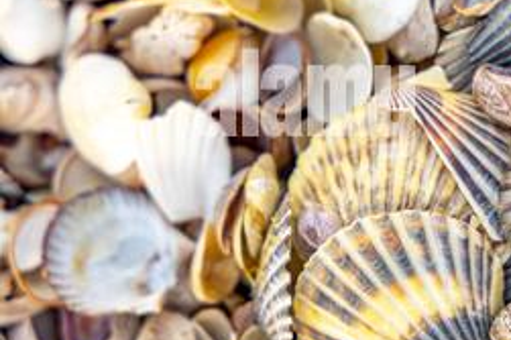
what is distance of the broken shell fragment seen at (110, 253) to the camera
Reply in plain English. 535 mm from the camera.
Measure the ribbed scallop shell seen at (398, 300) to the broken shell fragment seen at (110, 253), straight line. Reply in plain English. It comes to 95 mm.
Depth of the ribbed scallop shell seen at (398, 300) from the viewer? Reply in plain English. Maybe 475 mm.
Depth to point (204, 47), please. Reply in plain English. That's 535 mm.
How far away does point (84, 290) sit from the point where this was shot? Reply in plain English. I'd say 529 mm.
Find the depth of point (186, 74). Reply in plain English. The camera is 541 mm from point (186, 74).
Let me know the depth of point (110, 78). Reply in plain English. Roughly 534 mm.
